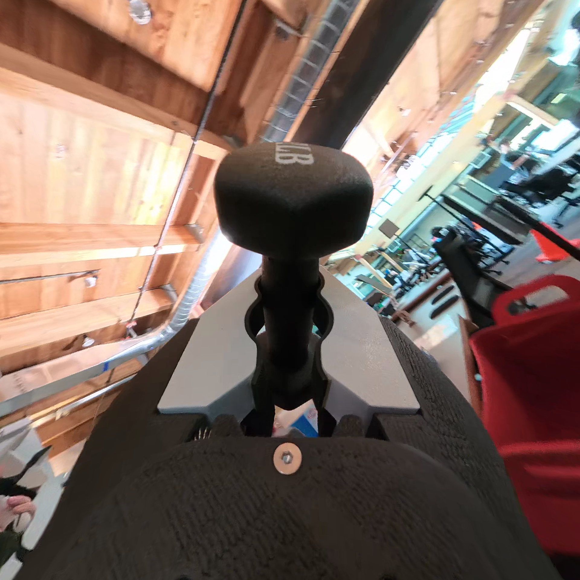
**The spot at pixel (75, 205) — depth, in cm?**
Roughly 226.9 centimetres.

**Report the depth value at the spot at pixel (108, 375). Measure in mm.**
4254 millimetres or so.

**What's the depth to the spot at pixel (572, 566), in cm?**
Its depth is about 28.2 centimetres.

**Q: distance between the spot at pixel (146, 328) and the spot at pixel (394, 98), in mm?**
Looks like 6396 millimetres.

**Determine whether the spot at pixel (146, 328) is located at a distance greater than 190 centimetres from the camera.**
Yes.

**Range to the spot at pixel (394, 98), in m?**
I'd say 4.557 metres.

